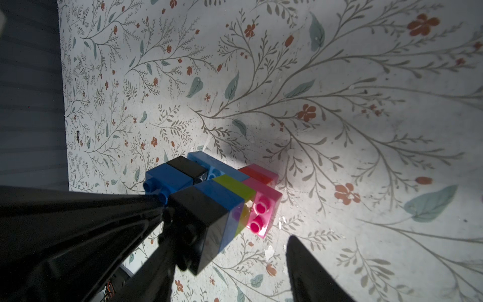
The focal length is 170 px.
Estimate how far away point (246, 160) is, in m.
0.200
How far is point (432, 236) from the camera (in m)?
0.124
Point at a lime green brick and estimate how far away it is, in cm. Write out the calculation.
Pixel: (240, 189)
Edge pixels: (220, 176), (253, 198)
Size in the image = √((253 - 220)² + (198 - 176)²) = 40 px
Actual size ≈ 2.9 cm
Distance = focal length · actual size / size in the image = 170 · 2.9 / 40 = 12.3 cm
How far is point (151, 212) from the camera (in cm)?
11.0
